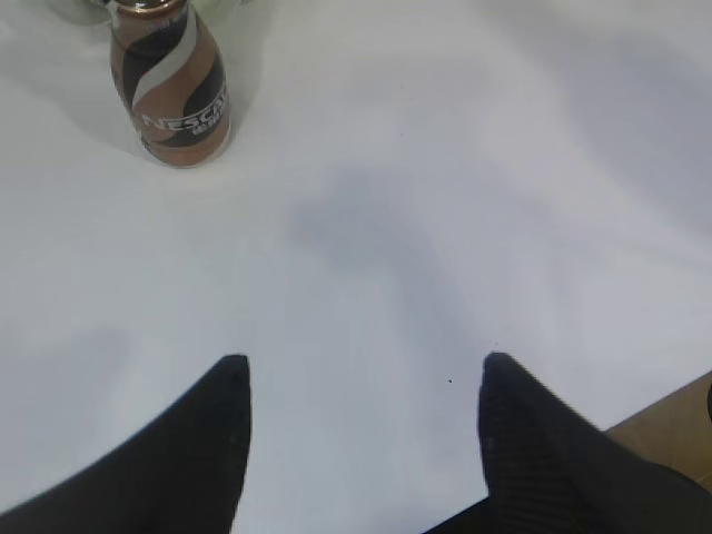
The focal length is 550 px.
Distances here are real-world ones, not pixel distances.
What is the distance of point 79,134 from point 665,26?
1.488ft

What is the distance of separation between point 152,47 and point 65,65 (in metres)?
0.150

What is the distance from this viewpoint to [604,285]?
0.380 meters

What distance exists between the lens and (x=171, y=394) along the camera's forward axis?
1.037 feet

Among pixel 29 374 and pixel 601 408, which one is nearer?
pixel 29 374

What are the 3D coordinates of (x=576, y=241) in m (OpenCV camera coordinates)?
(0.155, -0.005, 0.386)

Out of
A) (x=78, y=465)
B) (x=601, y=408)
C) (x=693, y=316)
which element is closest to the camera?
(x=78, y=465)

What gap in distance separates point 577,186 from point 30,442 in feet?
1.250

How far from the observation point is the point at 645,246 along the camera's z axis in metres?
0.394

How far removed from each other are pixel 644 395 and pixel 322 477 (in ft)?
0.713

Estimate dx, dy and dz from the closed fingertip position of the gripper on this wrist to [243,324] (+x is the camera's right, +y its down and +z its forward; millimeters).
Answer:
(-71, 14, 213)

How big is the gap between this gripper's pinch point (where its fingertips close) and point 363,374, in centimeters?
22.1

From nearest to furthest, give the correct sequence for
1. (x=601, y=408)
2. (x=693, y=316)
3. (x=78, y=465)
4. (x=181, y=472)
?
(x=181, y=472) → (x=78, y=465) → (x=601, y=408) → (x=693, y=316)

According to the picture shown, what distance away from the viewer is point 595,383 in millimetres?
360

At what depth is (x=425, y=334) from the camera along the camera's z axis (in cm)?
35.0

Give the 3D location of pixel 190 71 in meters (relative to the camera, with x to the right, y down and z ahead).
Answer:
(-0.081, -0.087, 0.270)

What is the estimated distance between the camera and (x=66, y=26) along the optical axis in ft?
1.203

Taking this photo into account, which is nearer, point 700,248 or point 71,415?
point 71,415

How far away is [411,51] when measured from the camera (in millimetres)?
406

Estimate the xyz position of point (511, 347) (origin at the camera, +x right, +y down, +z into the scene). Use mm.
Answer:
(101, 64, 357)

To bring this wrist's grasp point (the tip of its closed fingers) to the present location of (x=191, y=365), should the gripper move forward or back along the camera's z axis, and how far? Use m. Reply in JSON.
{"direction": "forward", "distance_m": 0.202}

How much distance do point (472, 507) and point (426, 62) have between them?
301 millimetres

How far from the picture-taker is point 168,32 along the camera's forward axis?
0.805 feet

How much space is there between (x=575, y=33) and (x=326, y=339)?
31.1cm

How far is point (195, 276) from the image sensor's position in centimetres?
33.6

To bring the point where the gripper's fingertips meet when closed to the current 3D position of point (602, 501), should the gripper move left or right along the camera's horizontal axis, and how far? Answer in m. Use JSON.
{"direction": "right", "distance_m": 0.028}
